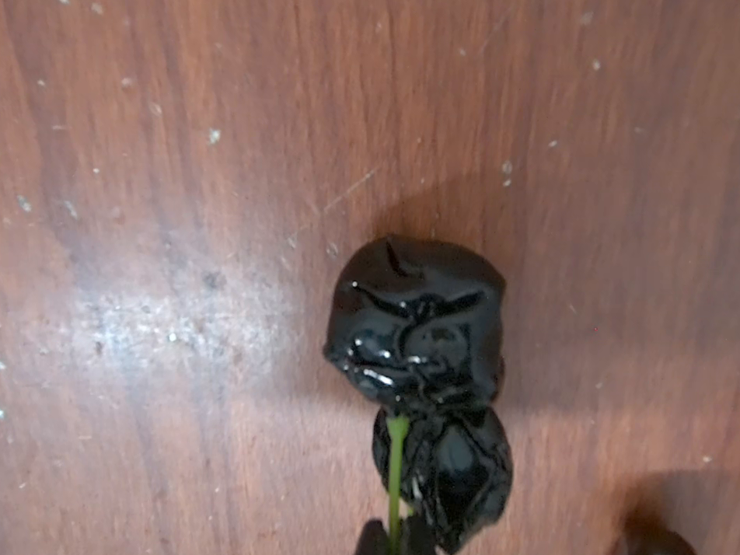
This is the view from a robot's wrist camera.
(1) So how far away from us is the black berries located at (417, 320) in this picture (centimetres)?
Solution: About 9.0 cm
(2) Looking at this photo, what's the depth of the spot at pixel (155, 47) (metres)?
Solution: About 0.092 m
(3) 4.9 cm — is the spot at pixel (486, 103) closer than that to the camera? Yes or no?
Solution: No
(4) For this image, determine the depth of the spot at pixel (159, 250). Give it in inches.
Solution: About 4.2 in
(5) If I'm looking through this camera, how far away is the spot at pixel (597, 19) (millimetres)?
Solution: About 86 mm
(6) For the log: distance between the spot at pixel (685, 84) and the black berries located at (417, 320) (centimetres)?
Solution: About 6.2 cm
